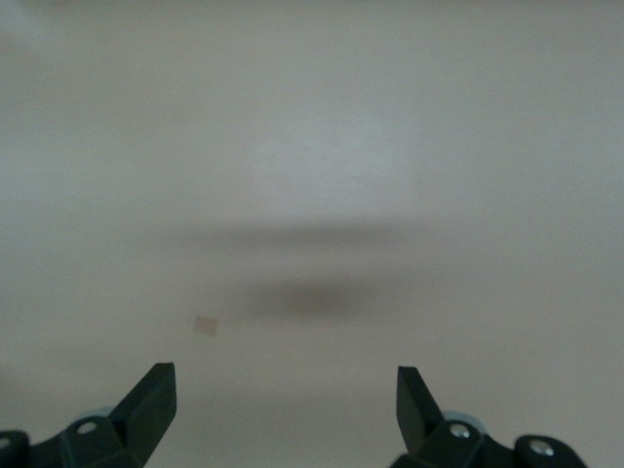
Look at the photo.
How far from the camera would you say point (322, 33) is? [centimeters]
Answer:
approx. 45.0 cm
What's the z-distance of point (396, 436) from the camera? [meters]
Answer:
approx. 0.506 m
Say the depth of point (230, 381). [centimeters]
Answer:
approx. 50.6 cm
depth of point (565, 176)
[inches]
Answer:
approx. 18.1 in
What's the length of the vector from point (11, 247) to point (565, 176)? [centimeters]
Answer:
approx. 72.0 cm
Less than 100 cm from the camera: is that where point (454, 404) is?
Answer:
yes
